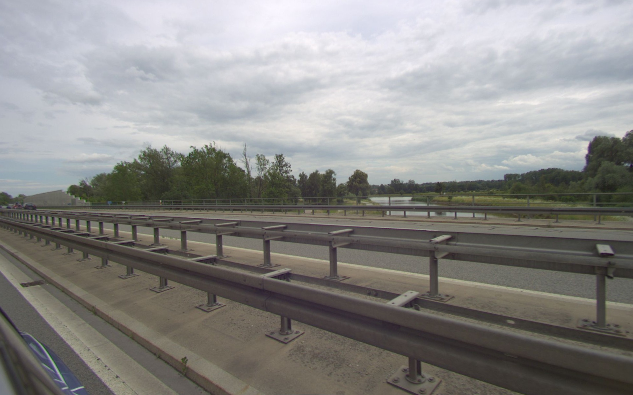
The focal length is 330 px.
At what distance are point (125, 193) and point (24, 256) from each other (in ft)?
231

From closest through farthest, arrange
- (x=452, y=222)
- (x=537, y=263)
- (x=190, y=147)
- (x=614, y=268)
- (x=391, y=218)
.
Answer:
(x=614, y=268) < (x=537, y=263) < (x=452, y=222) < (x=391, y=218) < (x=190, y=147)

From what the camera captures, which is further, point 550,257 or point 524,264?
point 524,264

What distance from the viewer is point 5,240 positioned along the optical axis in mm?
12694

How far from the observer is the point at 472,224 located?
14527 mm

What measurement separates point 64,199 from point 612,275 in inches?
3818

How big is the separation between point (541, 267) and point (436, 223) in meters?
12.6

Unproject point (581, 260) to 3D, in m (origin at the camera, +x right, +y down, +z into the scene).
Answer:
(2.13, 0.49, 2.59)

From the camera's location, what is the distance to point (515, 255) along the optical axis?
9.48 feet

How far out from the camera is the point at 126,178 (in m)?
71.4

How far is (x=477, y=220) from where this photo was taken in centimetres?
1529

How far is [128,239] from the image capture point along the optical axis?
923cm

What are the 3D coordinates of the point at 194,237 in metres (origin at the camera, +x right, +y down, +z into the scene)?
(-3.77, 1.27, 10.54)

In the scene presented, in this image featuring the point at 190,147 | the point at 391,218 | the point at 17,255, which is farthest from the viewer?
the point at 190,147

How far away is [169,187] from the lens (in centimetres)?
7919

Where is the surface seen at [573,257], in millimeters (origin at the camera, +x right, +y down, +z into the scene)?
(2082, 475, 2616)

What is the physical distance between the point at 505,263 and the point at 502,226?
37.6 feet

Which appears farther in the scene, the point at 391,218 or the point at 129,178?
the point at 129,178

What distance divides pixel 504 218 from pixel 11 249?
63.4 feet

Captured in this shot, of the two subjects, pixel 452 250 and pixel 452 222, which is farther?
pixel 452 222

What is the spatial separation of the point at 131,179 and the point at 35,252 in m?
71.4

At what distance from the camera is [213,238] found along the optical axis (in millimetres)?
9871

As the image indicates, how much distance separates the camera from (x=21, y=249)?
9995 millimetres
